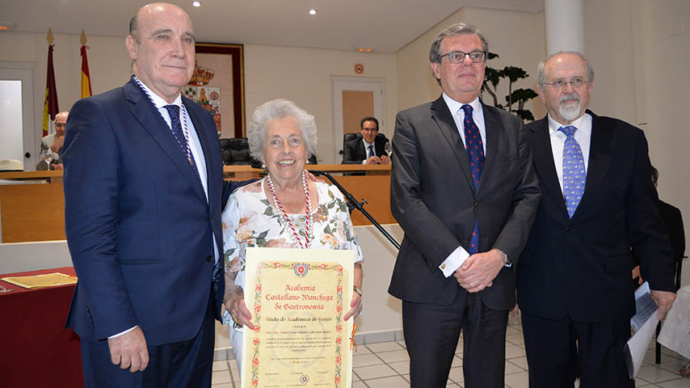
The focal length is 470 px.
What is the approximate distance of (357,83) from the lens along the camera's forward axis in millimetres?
9148

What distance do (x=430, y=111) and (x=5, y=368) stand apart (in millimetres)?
2059

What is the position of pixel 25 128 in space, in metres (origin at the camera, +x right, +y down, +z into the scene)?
(-5.04, -1.02, 7.47)

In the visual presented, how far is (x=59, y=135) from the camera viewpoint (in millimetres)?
4281

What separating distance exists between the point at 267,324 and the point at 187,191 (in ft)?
1.57

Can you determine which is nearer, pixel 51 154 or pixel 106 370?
pixel 106 370

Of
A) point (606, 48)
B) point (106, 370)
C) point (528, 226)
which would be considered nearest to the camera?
point (106, 370)

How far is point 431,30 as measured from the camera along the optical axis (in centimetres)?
798

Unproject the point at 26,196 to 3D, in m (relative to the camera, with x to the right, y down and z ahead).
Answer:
(-2.25, 0.01, 3.34)

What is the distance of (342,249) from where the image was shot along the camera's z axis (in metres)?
1.67

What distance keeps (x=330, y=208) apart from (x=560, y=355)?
1116 millimetres

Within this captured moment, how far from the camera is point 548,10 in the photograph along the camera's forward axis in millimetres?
5332

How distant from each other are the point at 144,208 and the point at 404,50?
8301 millimetres

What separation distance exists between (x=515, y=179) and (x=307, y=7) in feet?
18.8

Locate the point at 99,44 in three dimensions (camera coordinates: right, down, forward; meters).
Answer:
(-4.03, -2.45, 7.79)

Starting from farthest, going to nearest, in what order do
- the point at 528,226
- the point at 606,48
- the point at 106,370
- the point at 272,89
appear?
the point at 272,89 → the point at 606,48 → the point at 528,226 → the point at 106,370

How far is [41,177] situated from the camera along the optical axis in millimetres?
3391

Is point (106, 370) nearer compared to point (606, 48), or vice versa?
point (106, 370)

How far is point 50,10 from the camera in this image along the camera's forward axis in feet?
21.6

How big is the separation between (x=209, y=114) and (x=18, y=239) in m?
2.51

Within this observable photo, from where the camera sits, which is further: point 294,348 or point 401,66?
point 401,66

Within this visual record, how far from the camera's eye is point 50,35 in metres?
5.41

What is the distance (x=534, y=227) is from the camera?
1.97m
